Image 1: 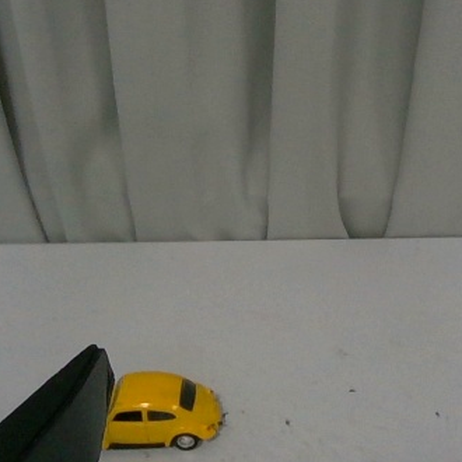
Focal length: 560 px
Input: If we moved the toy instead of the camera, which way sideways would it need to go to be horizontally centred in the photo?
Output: Right
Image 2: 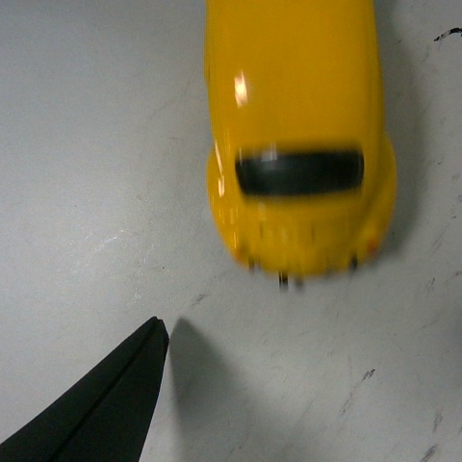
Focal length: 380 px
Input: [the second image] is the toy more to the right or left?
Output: Right
